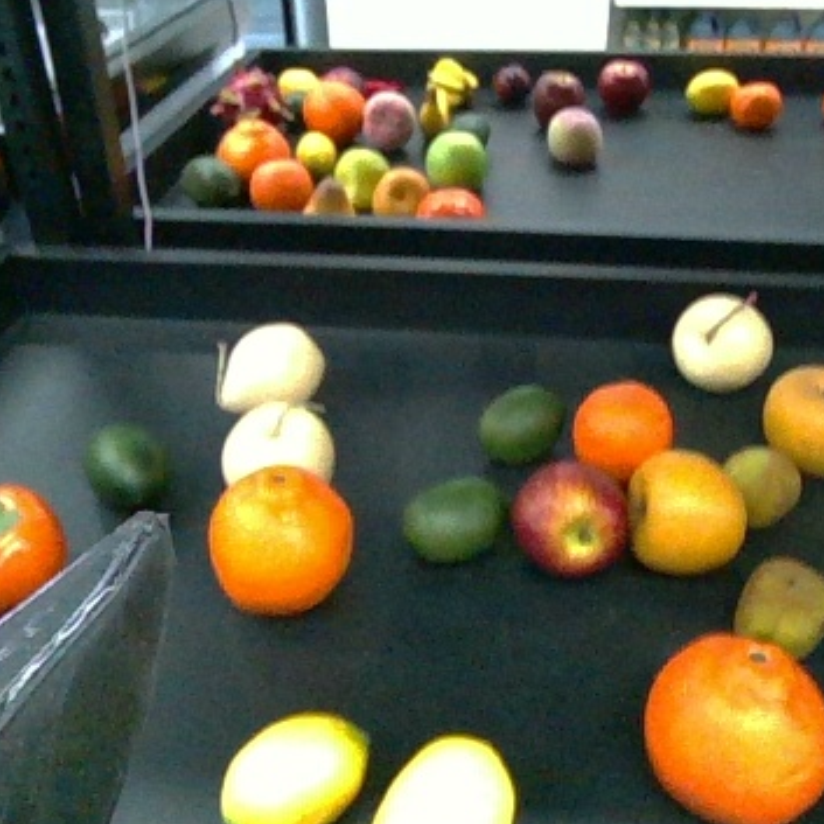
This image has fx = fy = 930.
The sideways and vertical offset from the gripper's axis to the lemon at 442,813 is 2.0cm left and 36.4cm down.
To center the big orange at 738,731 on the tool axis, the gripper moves 13.2cm right and 34.1cm down.
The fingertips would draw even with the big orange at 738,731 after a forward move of 23.5cm.
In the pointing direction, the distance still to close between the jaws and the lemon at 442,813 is 20.4cm.
